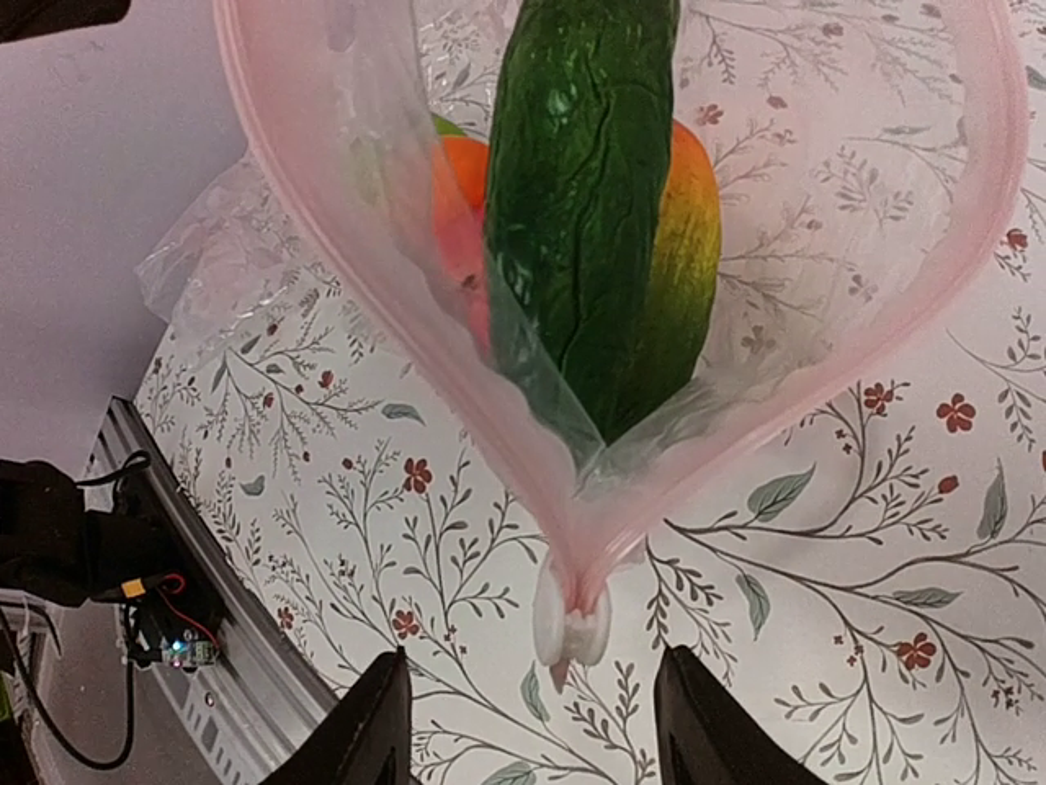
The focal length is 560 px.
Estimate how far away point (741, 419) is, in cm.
22.1
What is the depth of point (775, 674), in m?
0.184
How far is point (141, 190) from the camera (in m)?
0.416
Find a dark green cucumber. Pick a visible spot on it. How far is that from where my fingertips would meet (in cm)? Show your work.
Where the fingertips would meet: pixel (532, 675), depth ≈ 9.3 cm
Dark green cucumber: pixel (582, 107), depth ≈ 11.2 cm
Ahead = object depth - fingertip depth = 11.2 - 9.3 = 1.9 cm
Right of the fingertips ≈ 1.1 cm
Down from the fingertips ≈ -11.5 cm
Total distance = sqrt(ahead^2 + right^2 + down^2) = sqrt(1.9^2 + 1.1^2 + (-11.5)^2) = 11.7 cm
